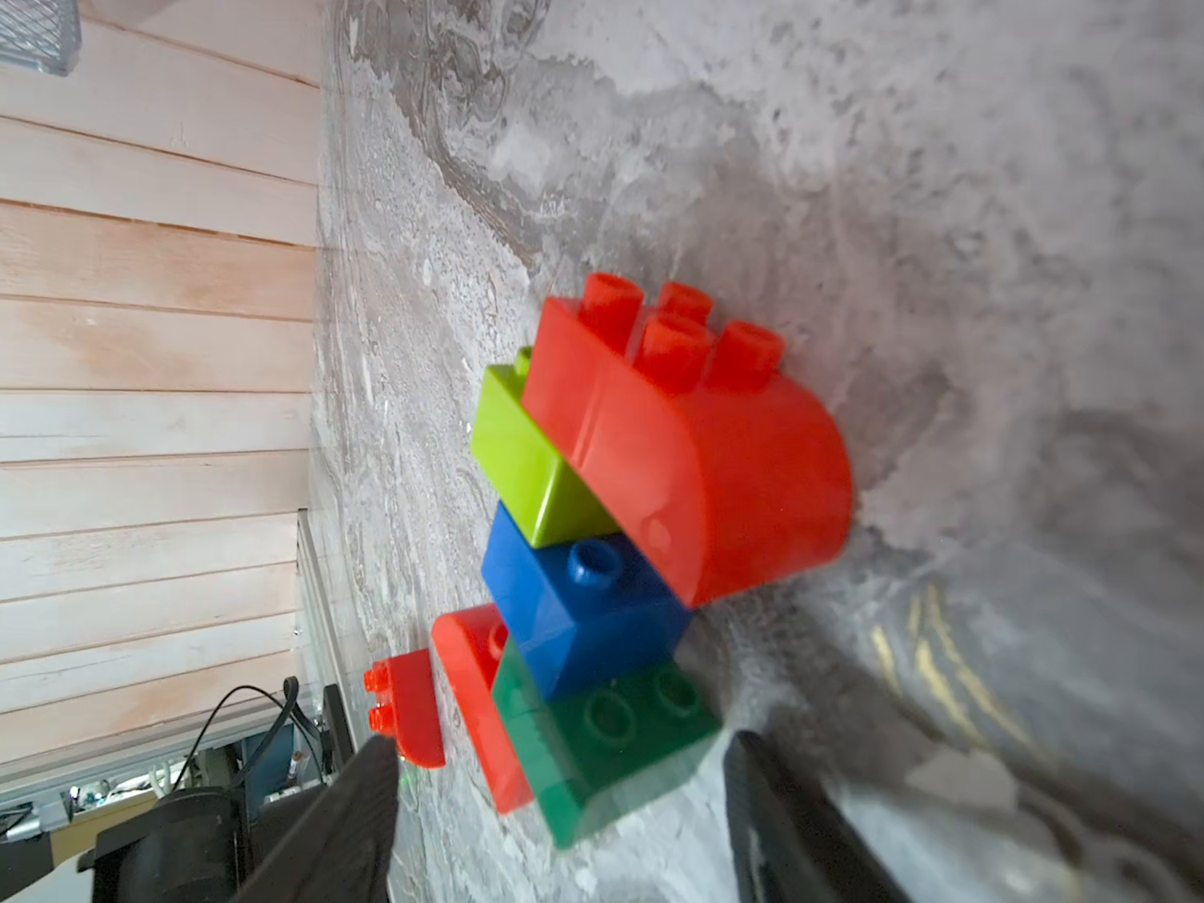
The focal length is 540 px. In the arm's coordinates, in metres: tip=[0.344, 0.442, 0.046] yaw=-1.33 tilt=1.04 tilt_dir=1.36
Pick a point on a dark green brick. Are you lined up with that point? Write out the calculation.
Dark green brick: at (614, 725)
Spot straight below the gripper: (569, 765)
Gap right in the picture ≈ 0.006 m
Gap up in the picture ≈ 0.008 m
Picture right, in the arm's axes = (cos(yaw), sin(yaw)) = (cos(-1.33), sin(-1.33)) = (0.238, -0.971)
Picture up, in the arm's axes = (-sin(yaw), cos(yaw)) = (0.971, 0.238)
Move = gap right × picture right + gap up × picture up = 0.006 × (0.238, -0.971) + 0.008 × (0.971, 0.238) = (0.009, -0.004) m
Goal = tip + move = (0.344, 0.442) + (0.009, -0.004) = (0.353, 0.438) m
Distance to move = √(0.009² + (-0.004)²) = 0.010 m
Lined up (within 0.02 m)? 0.010 < 0.02, so yes
